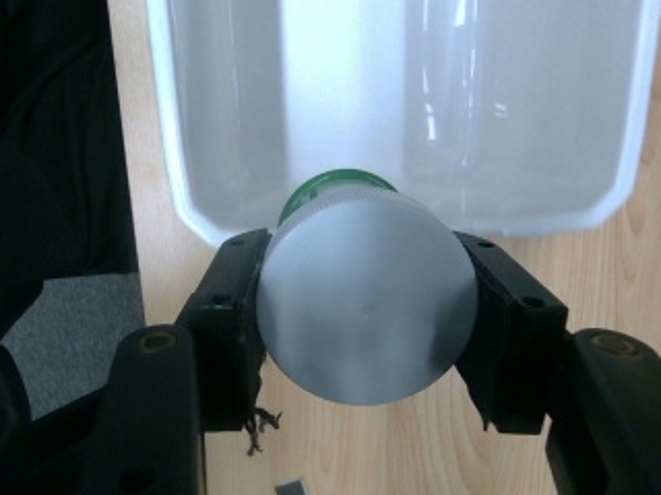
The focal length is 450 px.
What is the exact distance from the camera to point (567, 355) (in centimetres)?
7.3

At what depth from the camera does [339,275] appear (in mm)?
82

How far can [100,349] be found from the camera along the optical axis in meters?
0.94

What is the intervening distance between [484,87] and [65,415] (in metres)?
0.29

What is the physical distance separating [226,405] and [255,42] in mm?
245

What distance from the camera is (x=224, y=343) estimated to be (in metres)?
0.07

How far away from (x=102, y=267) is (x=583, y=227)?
1.167 ft

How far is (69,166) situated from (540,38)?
1.047 ft

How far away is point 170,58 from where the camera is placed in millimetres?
256

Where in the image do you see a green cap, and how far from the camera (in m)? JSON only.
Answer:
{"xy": [368, 310], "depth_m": 0.084}

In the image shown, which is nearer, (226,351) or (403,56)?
(226,351)

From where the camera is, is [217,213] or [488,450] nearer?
[217,213]

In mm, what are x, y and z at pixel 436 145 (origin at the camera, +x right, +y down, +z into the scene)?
(69, -67, 295)

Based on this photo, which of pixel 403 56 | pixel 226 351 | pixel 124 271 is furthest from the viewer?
pixel 124 271

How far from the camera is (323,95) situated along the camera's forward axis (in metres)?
0.28

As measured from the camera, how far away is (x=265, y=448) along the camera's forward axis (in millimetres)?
337

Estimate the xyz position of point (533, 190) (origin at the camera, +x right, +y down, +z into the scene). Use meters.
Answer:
(0.138, -0.039, 0.312)

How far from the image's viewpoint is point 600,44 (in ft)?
0.96
